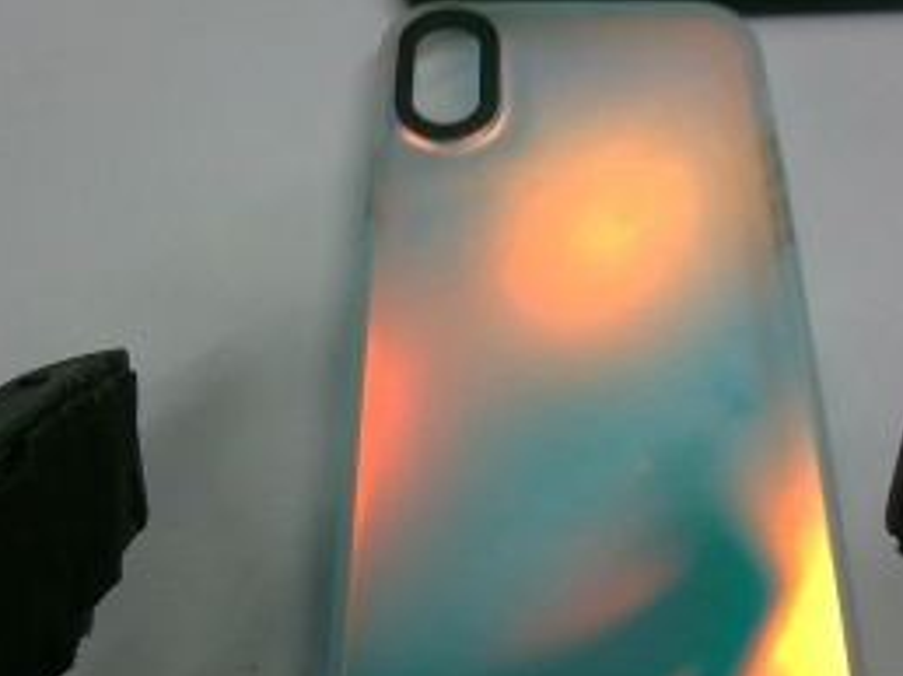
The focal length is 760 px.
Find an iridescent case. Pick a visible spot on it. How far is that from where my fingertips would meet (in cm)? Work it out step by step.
Where the fingertips would meet: at (509, 405), depth ≈ 11.4 cm
Iridescent case: at (596, 625), depth ≈ 10.7 cm
Ahead = object depth − fingertip depth = 10.7 − 11.4 = -0.7 cm
Right of the fingertips ≈ 1.2 cm
Down from the fingertips ≈ 3.1 cm
Straight-line distance = √(ahead² + right² + down²) = √((-0.7)² + 1.2² + 3.1²) = 3.4 cm
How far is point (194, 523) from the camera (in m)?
0.122
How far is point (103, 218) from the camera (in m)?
0.142
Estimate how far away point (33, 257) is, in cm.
13.9
